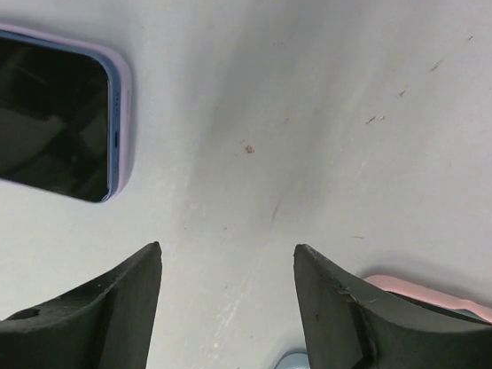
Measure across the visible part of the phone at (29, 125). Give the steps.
Actual size ≈ 7.7 cm
Edge pixels: (16, 182), (50, 35)
Size in the image = √((50 − 16)² + (182 − 35)²) = 151 px
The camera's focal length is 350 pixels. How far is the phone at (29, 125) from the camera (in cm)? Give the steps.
Depth = focal length × actual size ÷ size in the image = 350 × 7.7 ÷ 151 = 17.8 cm
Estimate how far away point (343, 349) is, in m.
0.09
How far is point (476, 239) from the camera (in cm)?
18.5
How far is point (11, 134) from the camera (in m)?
0.17
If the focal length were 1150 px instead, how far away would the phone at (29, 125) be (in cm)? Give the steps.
Depth = focal length × actual size ÷ size in the image = 1150 × 7.7 ÷ 151 = 58.6 cm
